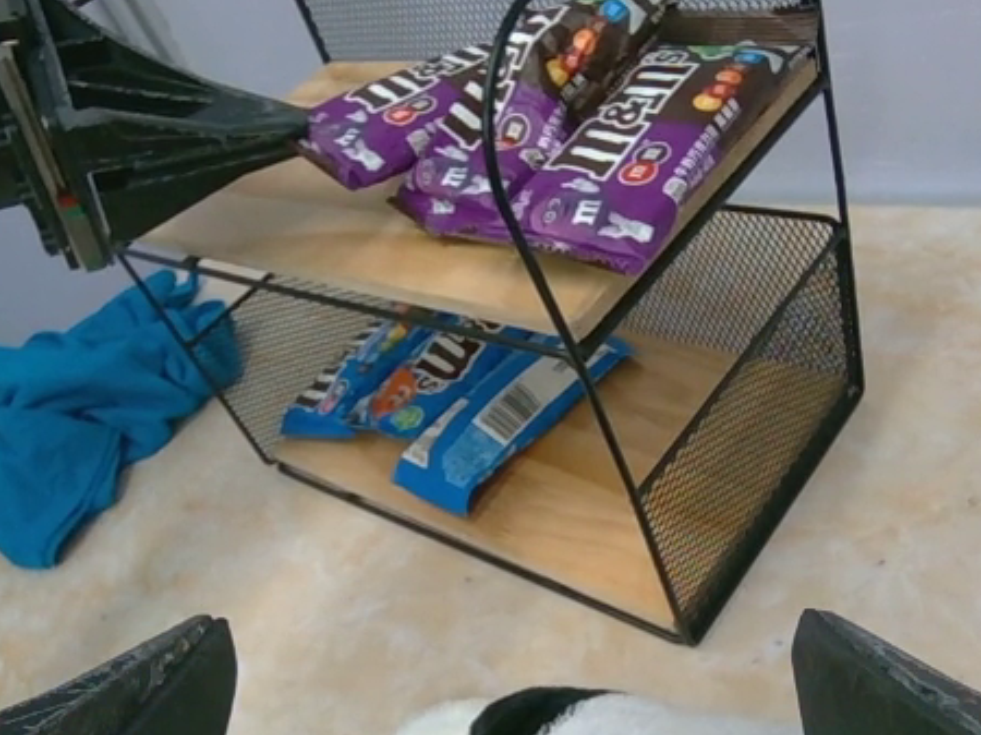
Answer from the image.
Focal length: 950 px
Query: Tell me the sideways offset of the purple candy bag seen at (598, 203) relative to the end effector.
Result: 22 mm to the right
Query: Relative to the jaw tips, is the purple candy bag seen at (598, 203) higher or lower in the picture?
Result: higher
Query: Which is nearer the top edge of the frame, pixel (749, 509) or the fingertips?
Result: pixel (749, 509)
